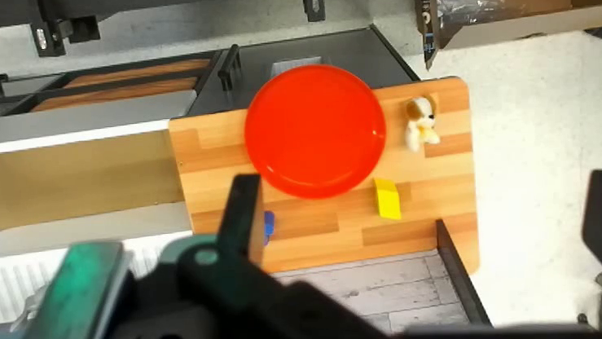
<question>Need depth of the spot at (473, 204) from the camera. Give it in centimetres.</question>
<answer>Around 81 cm.</answer>
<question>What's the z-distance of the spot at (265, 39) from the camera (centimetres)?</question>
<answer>Around 131 cm.</answer>
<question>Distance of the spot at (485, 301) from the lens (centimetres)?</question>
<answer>Around 154 cm.</answer>
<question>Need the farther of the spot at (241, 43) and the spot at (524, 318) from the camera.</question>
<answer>The spot at (524, 318).</answer>
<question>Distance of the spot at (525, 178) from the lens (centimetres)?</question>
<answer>Around 141 cm.</answer>
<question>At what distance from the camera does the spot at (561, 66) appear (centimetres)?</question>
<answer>Around 131 cm.</answer>
